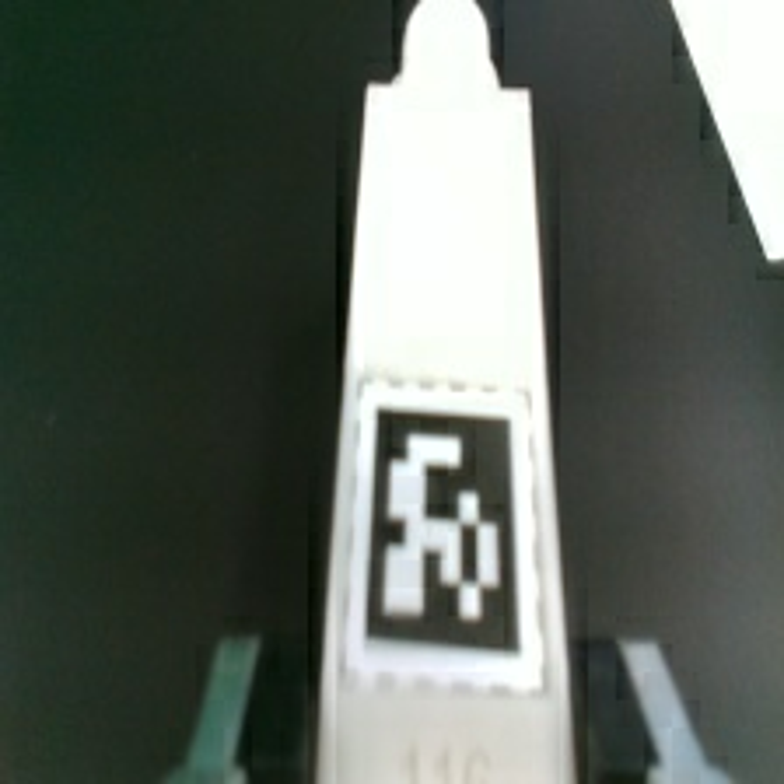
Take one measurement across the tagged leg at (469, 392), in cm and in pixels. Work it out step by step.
True size ≈ 3.0 cm
Edges: (344, 392), (547, 392)
Apparent size = 547 - 344 = 203 px
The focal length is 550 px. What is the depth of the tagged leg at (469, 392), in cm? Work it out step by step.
Depth = focal length × true size / apparent size = 550 × 3.0 / 203 = 8.1 cm
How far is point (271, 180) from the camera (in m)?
0.140
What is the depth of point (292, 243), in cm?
13.3
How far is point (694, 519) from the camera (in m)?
0.107
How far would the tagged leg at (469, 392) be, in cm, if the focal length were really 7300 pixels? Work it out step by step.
Depth = focal length × true size / apparent size = 7300 × 3.0 / 203 = 107.9 cm
